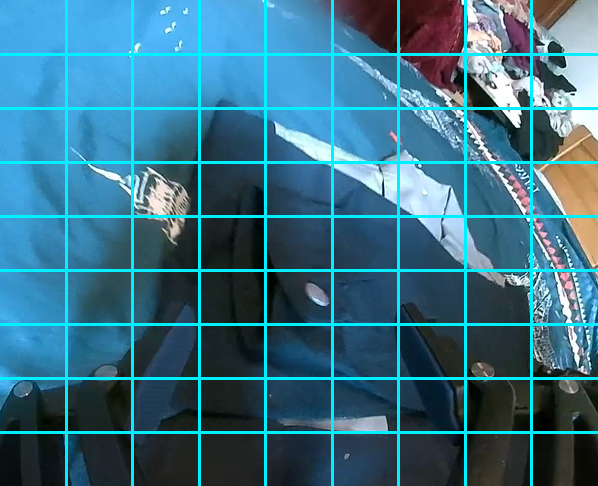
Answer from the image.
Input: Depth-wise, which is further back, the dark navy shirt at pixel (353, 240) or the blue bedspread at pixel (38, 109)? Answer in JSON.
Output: {"answer": "dark navy shirt"}
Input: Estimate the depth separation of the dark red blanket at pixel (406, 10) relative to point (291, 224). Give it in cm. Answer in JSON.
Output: {"answer_cm": 84.6}
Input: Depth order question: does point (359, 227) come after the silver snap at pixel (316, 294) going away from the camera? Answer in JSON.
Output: {"answer": true}
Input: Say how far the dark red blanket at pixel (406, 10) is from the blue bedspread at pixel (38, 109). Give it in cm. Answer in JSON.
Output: {"answer_cm": 142.4}
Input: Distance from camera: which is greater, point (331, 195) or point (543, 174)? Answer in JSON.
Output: {"answer": "point (543, 174)"}
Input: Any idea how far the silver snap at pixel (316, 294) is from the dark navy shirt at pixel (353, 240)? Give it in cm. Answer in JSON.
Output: {"answer_cm": 6.6}
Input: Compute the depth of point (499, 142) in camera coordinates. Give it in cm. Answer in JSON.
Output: {"answer_cm": 112.7}
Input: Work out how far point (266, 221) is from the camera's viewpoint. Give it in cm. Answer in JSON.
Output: {"answer_cm": 18.3}
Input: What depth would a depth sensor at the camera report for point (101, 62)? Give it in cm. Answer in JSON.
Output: {"answer_cm": 15.9}
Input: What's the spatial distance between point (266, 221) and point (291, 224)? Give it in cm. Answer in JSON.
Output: {"answer_cm": 1.8}
